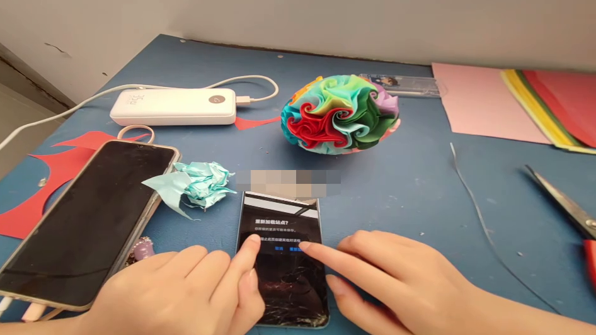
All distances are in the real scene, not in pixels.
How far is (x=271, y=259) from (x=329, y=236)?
0.206 ft

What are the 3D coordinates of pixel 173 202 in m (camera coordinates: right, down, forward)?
(-0.104, 0.039, 0.150)

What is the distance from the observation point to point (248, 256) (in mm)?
139

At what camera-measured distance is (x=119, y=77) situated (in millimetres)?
268

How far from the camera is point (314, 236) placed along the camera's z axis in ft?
0.609

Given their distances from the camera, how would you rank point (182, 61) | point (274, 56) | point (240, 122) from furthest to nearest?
1. point (274, 56)
2. point (182, 61)
3. point (240, 122)

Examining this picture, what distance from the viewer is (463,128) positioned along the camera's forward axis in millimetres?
323

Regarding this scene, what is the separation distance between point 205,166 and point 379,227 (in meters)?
0.187

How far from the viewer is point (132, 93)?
0.219 metres

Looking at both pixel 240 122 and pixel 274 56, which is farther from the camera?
pixel 274 56

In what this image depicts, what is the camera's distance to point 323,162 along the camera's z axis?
0.246m

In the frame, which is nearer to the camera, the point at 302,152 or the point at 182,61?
the point at 302,152

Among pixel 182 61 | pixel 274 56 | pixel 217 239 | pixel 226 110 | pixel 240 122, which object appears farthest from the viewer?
pixel 274 56

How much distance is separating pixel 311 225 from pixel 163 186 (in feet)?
0.464

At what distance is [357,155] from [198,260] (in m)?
0.218

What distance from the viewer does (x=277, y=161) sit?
9.23 inches

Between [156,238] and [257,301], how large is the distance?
117mm

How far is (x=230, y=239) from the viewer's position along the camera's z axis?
0.575ft

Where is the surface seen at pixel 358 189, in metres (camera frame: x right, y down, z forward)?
(0.063, 0.032, 0.234)

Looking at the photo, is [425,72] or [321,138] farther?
[425,72]

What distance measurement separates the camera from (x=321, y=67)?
1.223 ft

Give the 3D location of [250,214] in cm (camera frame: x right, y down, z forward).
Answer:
(-4.6, 6.0, 18.3)

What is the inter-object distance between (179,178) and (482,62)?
54.9 centimetres
